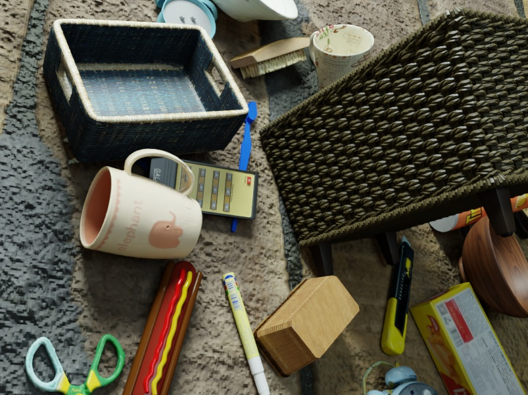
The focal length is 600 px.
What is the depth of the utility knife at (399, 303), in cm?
78.7
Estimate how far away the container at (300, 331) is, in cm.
66.8
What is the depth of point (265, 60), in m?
0.807
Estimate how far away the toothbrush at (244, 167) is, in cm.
74.6
